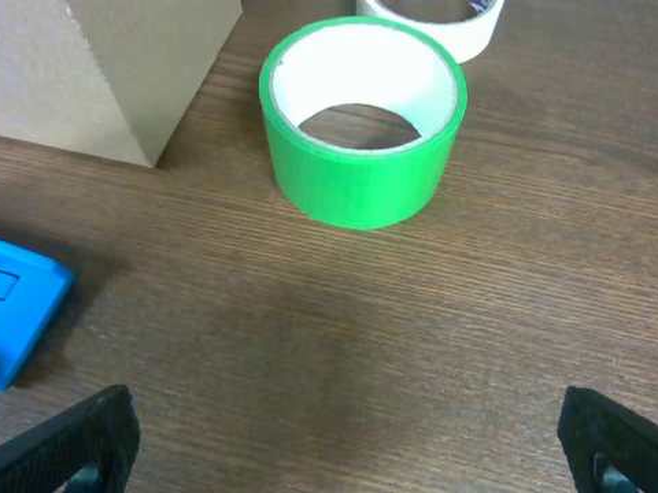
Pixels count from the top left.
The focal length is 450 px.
Operator: To move the view from the white tape roll located at <464, 36> over to the green tape roll located at <354, 60>, should the frame pan left or right?
Robot: left
Operator: If the camera image were accidentally flipped horizontally twice, which side of the gripper would the white tape roll located at <464, 36> be on, left or right?
Robot: right
